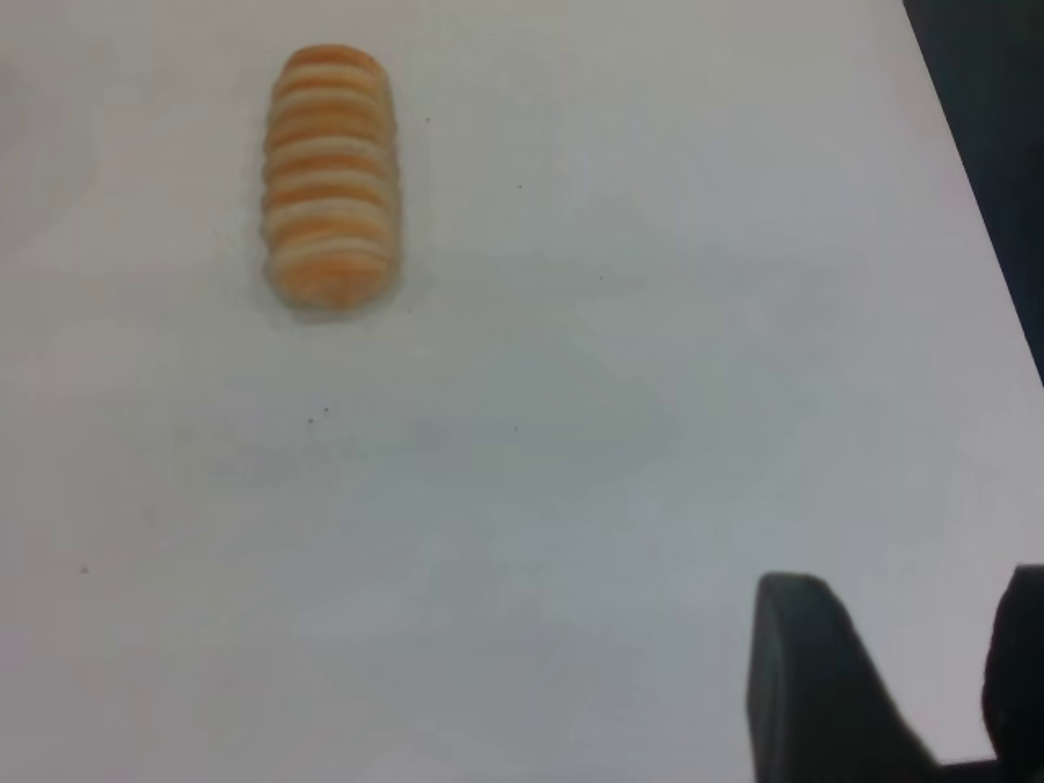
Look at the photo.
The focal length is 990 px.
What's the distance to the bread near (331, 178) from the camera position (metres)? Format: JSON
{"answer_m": 0.463}
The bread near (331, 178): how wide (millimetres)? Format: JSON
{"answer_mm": 64}
